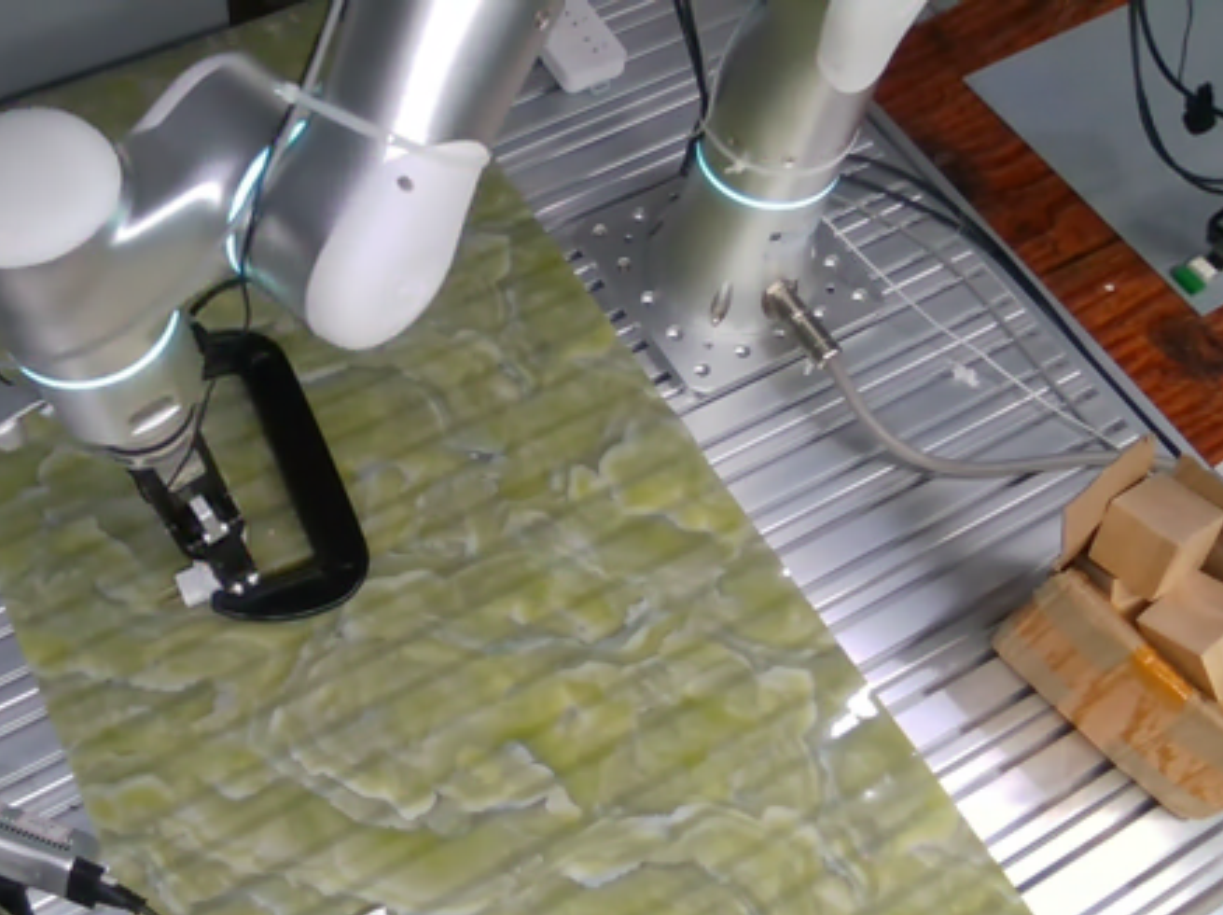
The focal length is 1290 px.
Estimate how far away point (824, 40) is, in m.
0.92
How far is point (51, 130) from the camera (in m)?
0.60
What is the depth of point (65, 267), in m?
0.63
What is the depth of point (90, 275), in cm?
64.3
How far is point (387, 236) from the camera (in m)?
0.63
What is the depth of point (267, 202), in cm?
64.8
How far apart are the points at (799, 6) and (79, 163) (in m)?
0.55
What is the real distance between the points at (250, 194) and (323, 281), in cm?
6.2
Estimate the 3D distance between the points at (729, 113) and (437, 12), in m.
0.50
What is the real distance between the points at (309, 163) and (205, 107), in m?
0.07
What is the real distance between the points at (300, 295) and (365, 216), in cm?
5.5
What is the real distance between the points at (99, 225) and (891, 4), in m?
0.58
